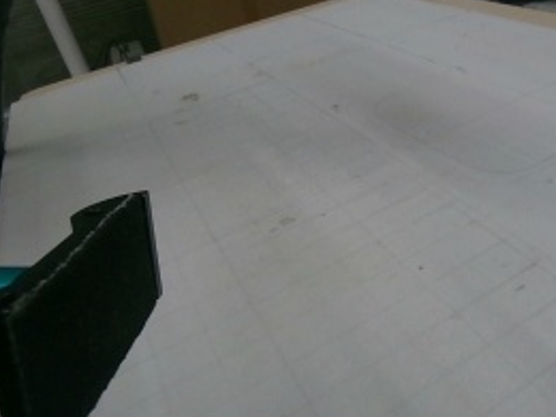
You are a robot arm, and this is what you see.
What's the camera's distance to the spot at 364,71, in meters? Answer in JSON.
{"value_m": 0.422}

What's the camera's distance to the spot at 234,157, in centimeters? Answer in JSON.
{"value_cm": 33.8}

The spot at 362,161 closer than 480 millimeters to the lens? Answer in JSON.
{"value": true}

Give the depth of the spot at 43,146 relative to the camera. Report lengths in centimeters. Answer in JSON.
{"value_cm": 42.8}

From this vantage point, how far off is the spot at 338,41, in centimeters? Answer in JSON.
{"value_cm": 50.9}

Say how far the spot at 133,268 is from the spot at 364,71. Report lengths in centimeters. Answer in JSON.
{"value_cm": 37.8}

